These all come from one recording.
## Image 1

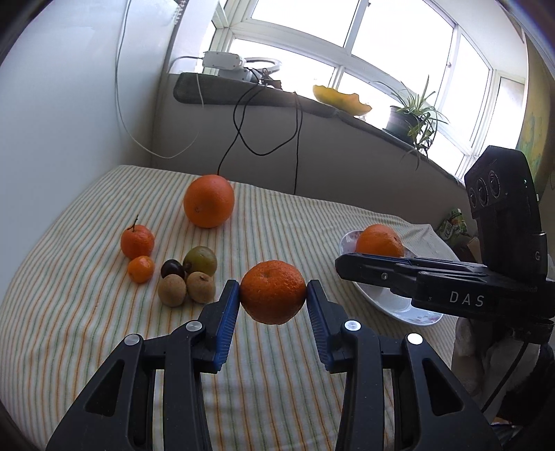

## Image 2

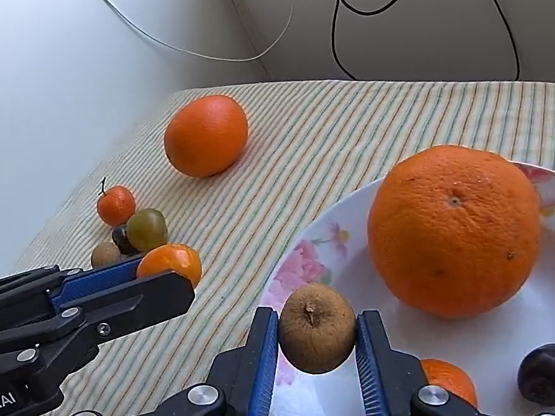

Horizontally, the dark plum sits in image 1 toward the left.
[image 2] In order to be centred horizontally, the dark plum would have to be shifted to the left.
